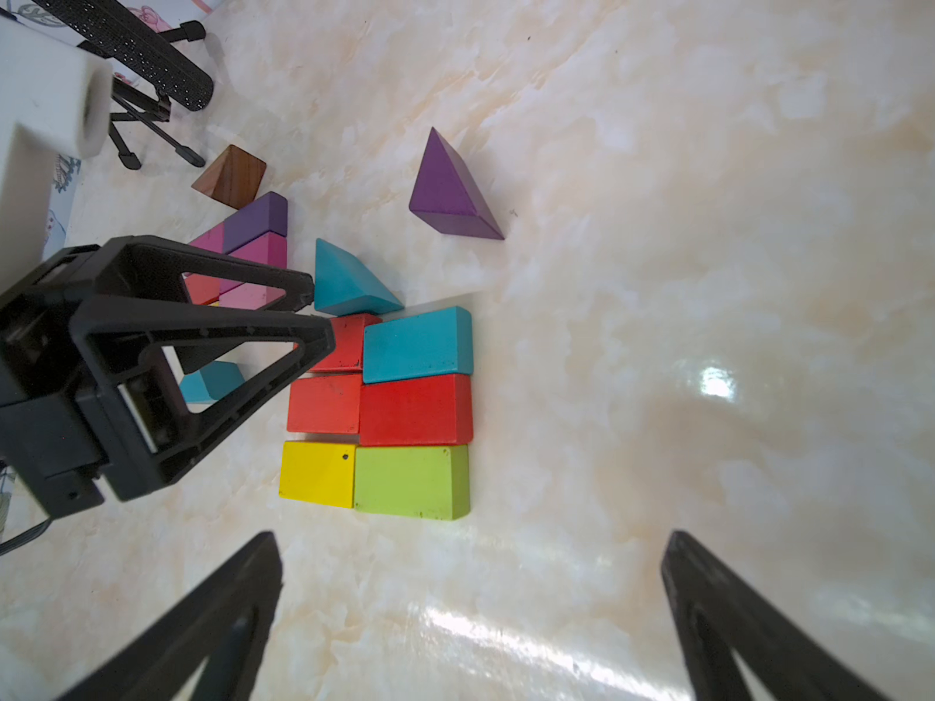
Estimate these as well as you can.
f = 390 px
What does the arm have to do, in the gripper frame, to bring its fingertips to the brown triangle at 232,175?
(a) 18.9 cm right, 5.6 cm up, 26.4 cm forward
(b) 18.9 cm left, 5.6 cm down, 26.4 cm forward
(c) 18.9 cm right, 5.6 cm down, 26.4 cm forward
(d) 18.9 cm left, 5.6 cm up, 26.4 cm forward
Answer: (d)
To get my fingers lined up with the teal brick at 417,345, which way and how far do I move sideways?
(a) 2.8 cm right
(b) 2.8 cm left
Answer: (b)
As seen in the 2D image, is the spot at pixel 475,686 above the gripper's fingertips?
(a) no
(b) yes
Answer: (a)
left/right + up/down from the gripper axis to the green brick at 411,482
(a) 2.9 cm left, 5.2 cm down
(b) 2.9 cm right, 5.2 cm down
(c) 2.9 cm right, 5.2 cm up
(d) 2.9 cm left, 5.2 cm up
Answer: (a)
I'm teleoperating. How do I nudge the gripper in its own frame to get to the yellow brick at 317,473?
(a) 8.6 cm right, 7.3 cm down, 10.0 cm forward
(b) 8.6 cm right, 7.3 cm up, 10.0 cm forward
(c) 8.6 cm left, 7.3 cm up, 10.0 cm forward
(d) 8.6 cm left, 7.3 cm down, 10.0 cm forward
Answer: (d)
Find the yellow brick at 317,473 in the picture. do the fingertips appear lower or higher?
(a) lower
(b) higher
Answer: (a)
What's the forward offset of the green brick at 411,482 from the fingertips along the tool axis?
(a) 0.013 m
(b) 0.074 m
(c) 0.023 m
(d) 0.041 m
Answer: (b)
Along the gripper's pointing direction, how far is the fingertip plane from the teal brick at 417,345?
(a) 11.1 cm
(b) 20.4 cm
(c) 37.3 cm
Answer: (a)
